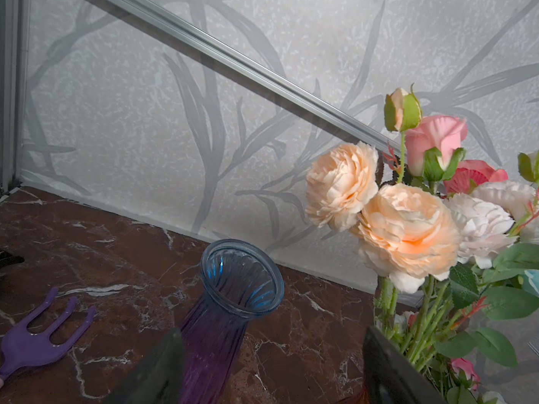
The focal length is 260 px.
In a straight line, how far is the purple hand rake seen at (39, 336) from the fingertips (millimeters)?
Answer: 408 millimetres
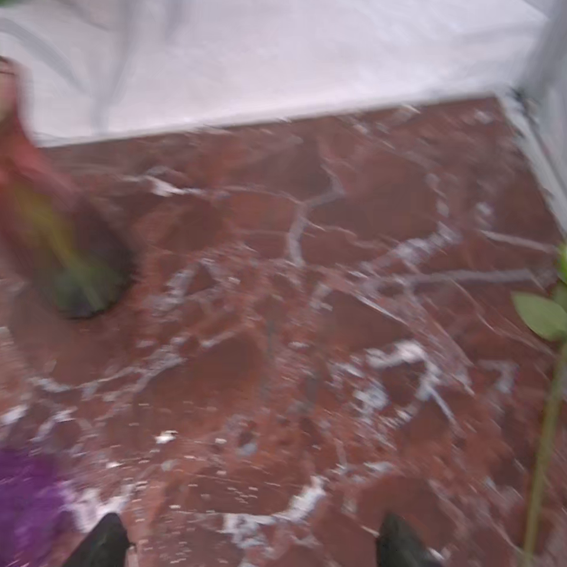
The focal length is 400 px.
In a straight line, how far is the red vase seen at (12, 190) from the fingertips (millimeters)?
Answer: 304 millimetres
